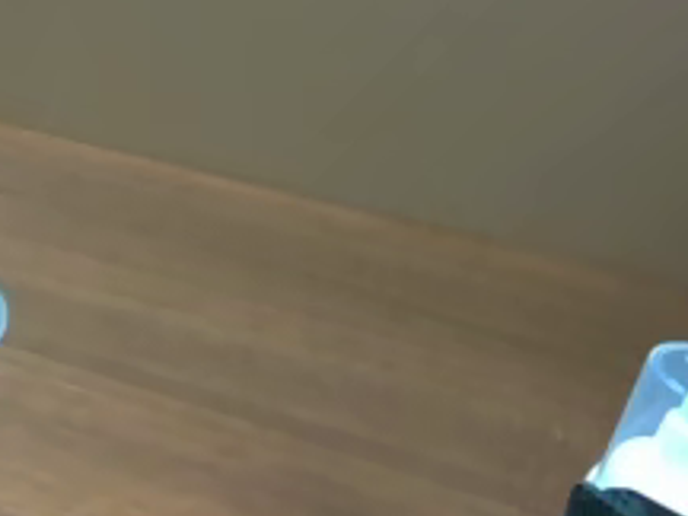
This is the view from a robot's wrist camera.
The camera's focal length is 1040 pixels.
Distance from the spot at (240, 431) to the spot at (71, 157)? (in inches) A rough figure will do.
10 inches

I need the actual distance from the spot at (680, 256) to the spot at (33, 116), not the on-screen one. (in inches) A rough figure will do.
15 inches

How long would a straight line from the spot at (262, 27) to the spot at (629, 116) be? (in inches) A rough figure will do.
8 inches

